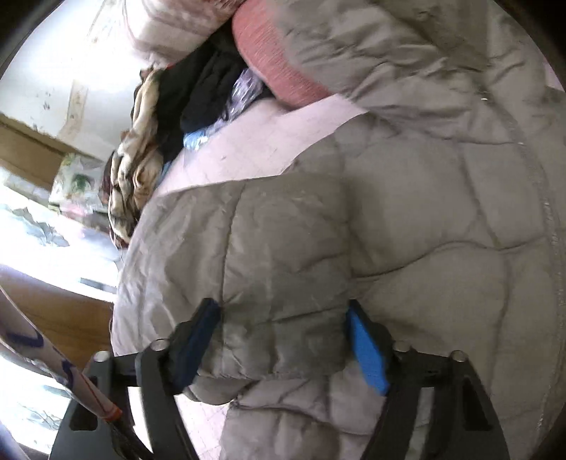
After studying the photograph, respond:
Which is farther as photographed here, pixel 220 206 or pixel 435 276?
pixel 220 206

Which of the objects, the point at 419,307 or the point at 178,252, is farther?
the point at 178,252

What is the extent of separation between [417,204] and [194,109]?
0.448 meters

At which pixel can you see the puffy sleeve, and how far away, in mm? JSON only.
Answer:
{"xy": [279, 268], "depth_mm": 107}

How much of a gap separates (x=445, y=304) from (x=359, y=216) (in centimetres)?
7.5

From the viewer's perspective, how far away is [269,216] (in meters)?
0.119

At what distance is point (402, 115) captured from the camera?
0.119 m

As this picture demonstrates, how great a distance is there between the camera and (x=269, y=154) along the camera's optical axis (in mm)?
271

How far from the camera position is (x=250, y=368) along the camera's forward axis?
9.7 cm

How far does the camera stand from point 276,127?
0.290m

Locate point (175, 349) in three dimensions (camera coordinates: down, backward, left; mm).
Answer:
(41, -71, 41)

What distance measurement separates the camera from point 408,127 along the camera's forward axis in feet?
0.394

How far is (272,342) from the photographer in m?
0.100

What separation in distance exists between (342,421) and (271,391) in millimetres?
52

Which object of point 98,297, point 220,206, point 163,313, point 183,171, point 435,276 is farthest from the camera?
point 98,297

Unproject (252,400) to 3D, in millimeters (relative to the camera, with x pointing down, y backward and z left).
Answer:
(110, -124, 20)

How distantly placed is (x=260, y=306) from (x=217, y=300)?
0.080 ft

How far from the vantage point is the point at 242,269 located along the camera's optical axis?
4.39 inches
